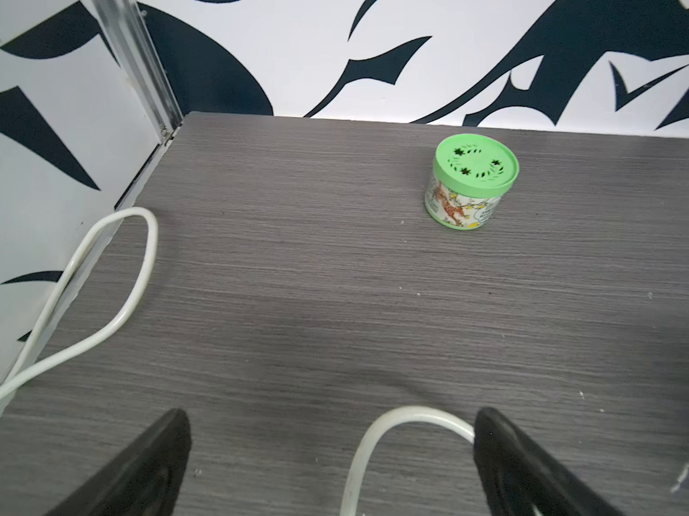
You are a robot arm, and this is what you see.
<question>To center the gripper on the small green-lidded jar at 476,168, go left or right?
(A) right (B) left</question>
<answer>A</answer>
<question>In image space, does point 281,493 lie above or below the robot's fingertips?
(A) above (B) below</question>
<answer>B</answer>
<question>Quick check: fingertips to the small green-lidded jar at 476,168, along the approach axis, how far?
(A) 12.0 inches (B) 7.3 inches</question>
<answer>B</answer>
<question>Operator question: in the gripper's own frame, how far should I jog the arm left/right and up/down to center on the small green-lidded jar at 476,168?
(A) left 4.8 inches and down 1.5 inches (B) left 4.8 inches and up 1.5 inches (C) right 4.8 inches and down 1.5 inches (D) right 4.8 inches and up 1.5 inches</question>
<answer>D</answer>
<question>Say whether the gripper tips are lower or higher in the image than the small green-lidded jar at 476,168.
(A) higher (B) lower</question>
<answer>B</answer>
